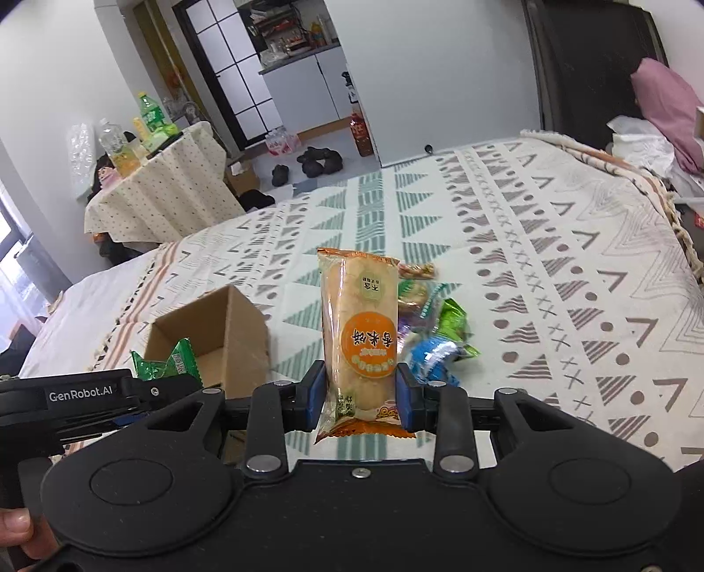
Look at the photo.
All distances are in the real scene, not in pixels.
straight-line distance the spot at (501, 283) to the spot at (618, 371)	18.8cm
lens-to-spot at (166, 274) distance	75.3cm
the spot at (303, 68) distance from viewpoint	223.9cm
